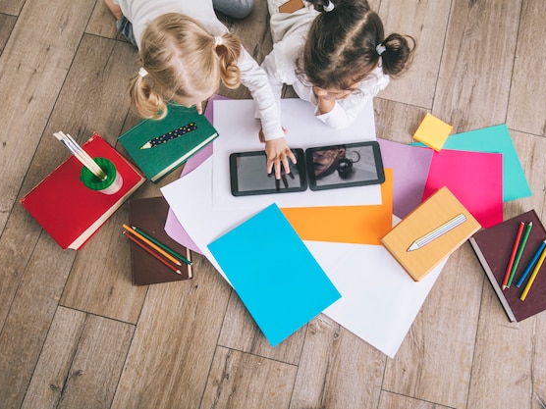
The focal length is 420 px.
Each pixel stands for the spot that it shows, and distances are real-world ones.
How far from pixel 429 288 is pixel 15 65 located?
1.14m

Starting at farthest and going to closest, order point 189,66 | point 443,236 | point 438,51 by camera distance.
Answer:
point 438,51 → point 443,236 → point 189,66

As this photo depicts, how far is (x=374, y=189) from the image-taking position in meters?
0.94

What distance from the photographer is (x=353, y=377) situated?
0.92 metres

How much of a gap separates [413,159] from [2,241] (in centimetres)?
97

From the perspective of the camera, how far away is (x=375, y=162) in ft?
3.11

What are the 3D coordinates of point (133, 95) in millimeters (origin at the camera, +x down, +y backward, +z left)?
(-198, -770, 254)

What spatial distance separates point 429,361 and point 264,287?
0.40m

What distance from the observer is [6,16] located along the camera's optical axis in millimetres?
1103

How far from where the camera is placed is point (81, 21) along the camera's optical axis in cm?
109

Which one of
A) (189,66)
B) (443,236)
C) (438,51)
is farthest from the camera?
(438,51)

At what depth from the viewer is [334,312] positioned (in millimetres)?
920

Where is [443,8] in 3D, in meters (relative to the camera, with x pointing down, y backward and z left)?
(-0.51, -1.09, -0.45)

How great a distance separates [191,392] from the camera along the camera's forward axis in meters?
0.92

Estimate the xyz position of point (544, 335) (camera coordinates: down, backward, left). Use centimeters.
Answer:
(29, -92, -61)

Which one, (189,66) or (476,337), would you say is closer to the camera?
(189,66)

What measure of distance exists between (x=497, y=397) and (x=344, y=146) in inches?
25.4

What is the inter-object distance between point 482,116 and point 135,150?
84 cm

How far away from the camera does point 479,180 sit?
95cm

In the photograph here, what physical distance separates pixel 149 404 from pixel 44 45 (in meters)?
0.91

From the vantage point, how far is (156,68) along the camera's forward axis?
73 cm

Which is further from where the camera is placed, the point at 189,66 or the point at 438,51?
the point at 438,51

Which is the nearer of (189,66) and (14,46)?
(189,66)
